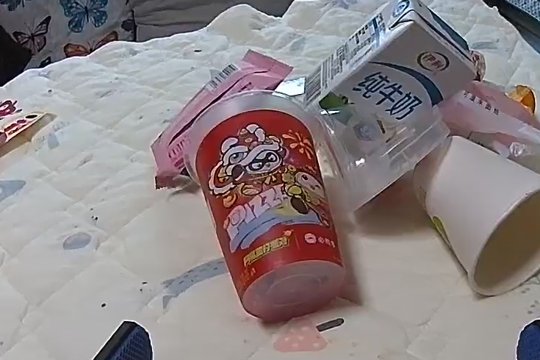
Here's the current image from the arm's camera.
To get the white paper cup at column 500, row 217 sharp after focusing on the pink wrapper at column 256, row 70, would the focus have to move farther out? No
If someone denied that the pink wrapper is nearer the camera than the white paper cup at column 500, row 217, would they be right or wrong? Right
Which side of the red printed cup at column 251, row 147 is the white paper cup at column 500, row 217 not on, left or right? Left
Rotate the picture so its right edge becomes the top. Is the white paper cup at column 500, row 217 now below or above the pink wrapper? Above
